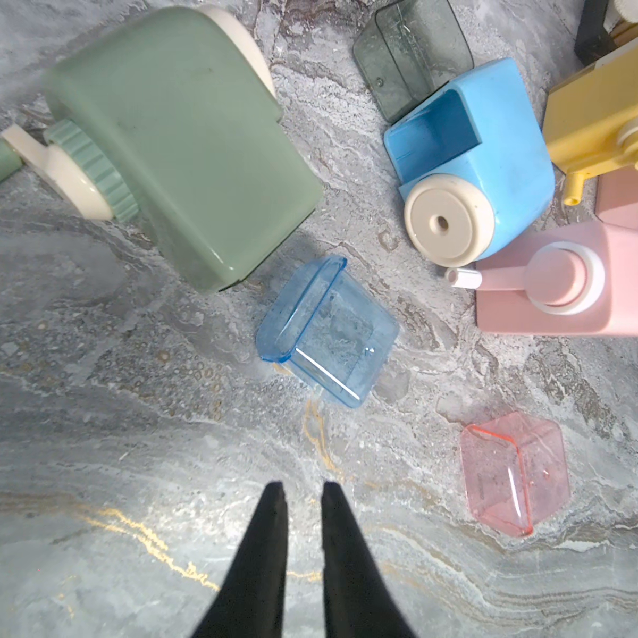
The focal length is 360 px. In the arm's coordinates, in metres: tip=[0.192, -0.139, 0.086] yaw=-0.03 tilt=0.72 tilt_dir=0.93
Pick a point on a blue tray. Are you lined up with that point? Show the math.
Blue tray: pixel (329, 331)
Where the gripper would land if lowered vertically: (229, 435)
Error right in the image ≈ 0.038 m
Error up in the image ≈ 0.045 m
Image right, in the arm's axes = (cos(yaw), sin(yaw)) = (cos(-0.03), sin(-0.03)) = (1.000, -0.030)
Image up, in the arm's axes = (-sin(yaw), cos(yaw)) = (0.030, 1.000)
Move = error right × image right + error up × image up = 0.038 × (1.000, -0.030) + 0.045 × (0.030, 1.000) = (0.039, 0.044) m
Target = tip + move = (0.192, -0.139) + (0.039, 0.044) = (0.231, -0.095) m
Length of the move = √(0.039² + 0.044²) = 0.059 m
Lined up (within 0.02 m)? 0.059 ≥ 0.02, so no
